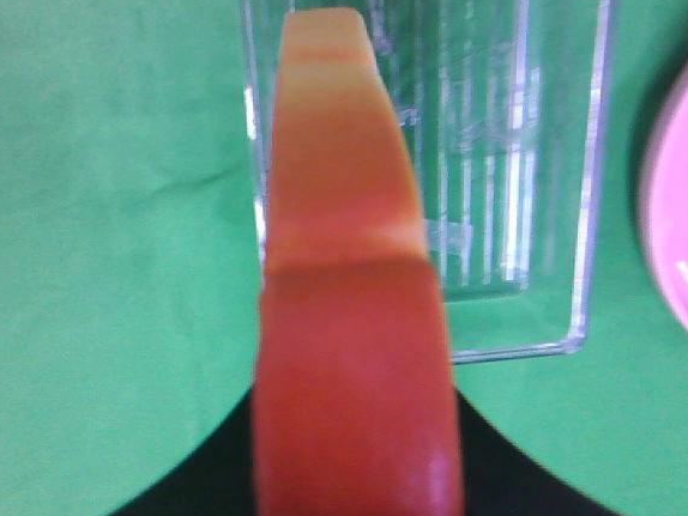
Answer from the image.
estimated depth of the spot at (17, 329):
0.282 meters
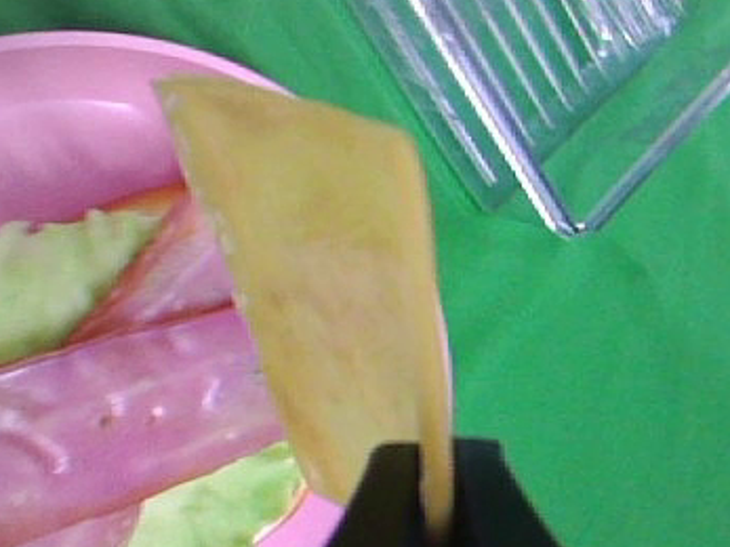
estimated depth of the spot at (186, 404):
0.267 meters
